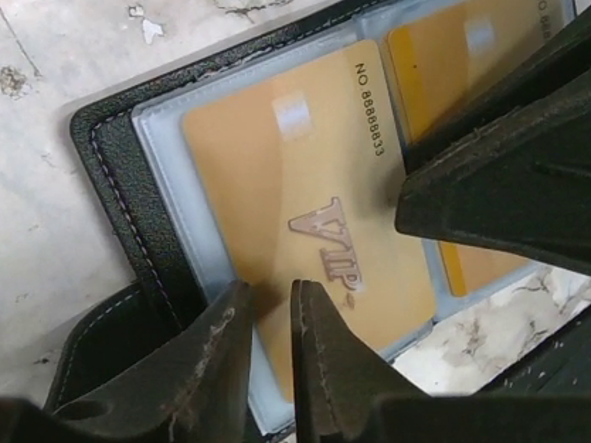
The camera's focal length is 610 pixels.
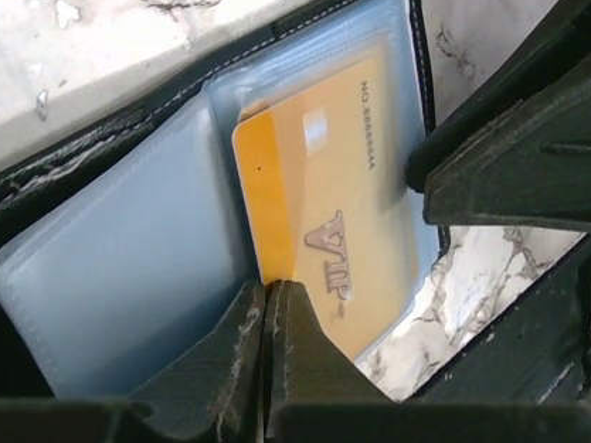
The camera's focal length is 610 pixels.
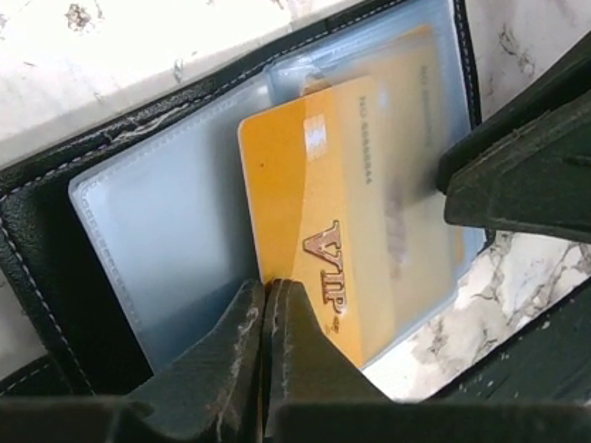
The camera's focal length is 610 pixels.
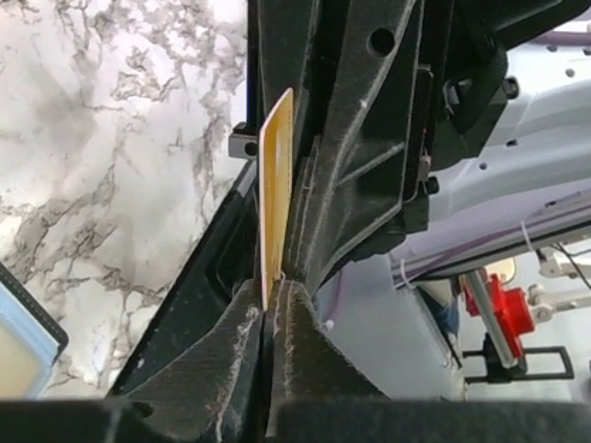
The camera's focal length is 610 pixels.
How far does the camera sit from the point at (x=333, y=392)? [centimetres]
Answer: about 8.1 centimeters
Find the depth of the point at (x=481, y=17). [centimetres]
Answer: about 27.1 centimeters
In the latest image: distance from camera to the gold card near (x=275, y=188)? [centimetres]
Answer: about 15.0 centimeters
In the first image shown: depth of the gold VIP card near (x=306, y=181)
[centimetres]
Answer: about 15.2 centimeters
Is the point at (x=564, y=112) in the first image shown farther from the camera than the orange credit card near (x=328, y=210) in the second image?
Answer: no
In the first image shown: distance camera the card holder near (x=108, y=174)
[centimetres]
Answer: about 13.0 centimeters
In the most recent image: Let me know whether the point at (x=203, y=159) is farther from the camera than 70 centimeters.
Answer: no
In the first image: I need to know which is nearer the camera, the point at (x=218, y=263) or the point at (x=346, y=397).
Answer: the point at (x=346, y=397)
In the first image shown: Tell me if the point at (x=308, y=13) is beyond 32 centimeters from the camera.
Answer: no
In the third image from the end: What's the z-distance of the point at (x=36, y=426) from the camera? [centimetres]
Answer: about 3.3 centimeters
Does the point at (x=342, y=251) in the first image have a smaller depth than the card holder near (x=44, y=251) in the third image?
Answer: no
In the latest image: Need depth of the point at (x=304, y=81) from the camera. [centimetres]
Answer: about 18.3 centimeters
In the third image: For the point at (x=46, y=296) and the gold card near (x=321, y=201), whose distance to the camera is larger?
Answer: the gold card near (x=321, y=201)
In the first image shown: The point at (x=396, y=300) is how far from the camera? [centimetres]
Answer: about 17.6 centimeters
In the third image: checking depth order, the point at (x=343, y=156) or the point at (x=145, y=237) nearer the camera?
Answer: the point at (x=145, y=237)
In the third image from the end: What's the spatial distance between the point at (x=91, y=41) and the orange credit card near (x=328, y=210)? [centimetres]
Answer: about 7.3 centimeters
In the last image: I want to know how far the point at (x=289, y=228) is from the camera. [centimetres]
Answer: about 16.5 centimeters
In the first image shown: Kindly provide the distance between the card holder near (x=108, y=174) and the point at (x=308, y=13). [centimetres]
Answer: about 6.4 centimeters
